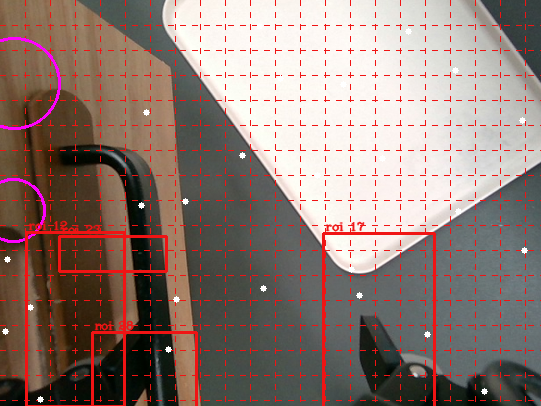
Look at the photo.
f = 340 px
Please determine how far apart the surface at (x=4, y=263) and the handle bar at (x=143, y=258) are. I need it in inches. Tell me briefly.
1.9 inches
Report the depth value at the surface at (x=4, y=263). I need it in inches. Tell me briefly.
Estimated at 4.7 inches.
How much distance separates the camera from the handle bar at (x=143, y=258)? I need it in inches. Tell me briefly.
Depth: 4.7 inches.
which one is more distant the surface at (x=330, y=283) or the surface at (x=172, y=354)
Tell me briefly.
I'd go with the surface at (x=330, y=283).
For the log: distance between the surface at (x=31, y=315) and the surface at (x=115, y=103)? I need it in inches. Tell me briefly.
4.6 inches
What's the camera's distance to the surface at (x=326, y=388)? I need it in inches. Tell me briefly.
I'd say 16.0 inches.
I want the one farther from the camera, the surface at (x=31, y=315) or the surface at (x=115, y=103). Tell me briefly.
The surface at (x=115, y=103), I'd say.
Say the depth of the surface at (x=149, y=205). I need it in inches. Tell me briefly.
That's 5.0 inches.
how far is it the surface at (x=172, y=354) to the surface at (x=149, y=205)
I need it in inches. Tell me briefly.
I get 2.2 inches.
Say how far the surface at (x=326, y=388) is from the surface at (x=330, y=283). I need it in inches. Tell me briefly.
~5.3 inches
